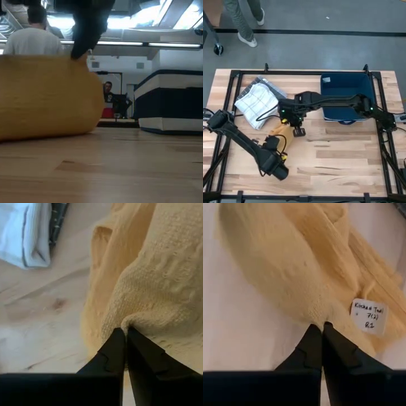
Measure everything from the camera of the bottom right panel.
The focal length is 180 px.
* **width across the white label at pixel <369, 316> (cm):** 4.4
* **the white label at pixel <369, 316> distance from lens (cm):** 22.0
